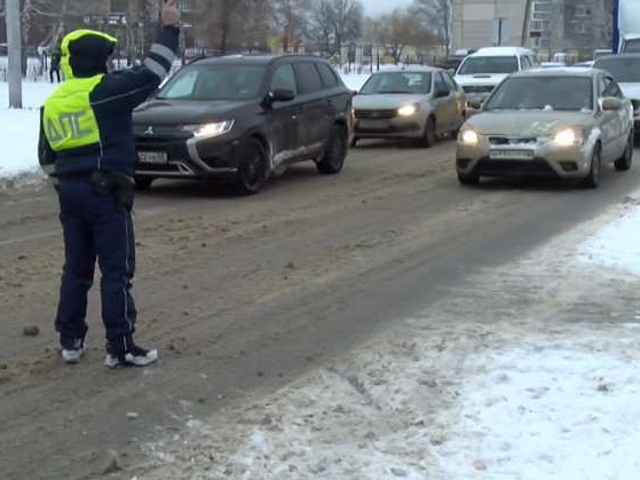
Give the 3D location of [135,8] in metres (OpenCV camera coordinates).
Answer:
(-8.90, -11.20, 50.27)

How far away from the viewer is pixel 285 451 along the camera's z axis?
4797 millimetres

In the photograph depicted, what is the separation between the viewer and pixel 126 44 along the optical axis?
5322cm

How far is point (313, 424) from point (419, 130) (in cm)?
1595

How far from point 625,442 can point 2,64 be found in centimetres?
6173

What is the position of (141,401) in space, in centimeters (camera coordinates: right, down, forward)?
(-93, 85, 546)

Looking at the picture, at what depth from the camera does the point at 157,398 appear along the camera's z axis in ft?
18.1

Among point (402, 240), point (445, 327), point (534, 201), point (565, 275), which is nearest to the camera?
point (445, 327)

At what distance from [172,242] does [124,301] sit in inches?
163

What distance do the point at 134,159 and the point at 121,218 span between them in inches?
13.7

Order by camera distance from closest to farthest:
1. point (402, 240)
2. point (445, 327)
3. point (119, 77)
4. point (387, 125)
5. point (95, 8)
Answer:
point (119, 77) < point (445, 327) < point (402, 240) < point (387, 125) < point (95, 8)

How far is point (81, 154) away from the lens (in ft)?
18.9

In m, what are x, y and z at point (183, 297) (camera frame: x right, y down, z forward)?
(-1.01, 0.43, 7.79)

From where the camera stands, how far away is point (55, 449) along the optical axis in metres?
4.77

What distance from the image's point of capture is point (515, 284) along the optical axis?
8.50 meters

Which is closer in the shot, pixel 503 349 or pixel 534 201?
pixel 503 349

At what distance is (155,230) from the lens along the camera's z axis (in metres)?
10.7

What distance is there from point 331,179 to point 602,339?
8984 millimetres

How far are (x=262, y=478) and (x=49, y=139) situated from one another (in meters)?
2.44

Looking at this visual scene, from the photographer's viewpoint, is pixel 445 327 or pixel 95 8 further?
pixel 95 8

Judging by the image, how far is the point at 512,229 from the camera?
36.9 ft

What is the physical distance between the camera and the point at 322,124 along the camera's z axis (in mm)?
15426

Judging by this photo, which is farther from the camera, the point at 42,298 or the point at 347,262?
the point at 347,262
